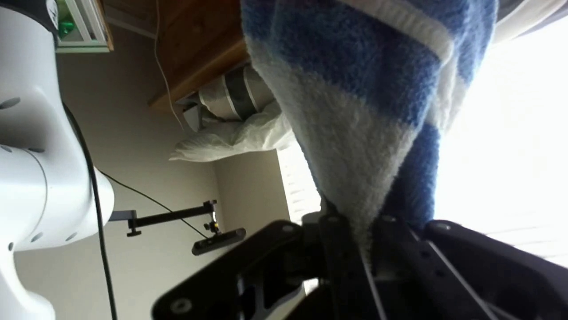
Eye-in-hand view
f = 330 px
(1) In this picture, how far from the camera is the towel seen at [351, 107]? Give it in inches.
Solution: 4.5
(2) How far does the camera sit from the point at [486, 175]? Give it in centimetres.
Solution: 95.0
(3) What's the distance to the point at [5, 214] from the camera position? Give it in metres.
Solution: 0.300
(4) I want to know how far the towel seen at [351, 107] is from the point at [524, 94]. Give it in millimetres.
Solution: 1028
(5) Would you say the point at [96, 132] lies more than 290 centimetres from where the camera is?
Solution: No
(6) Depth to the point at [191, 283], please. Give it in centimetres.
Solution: 9.1
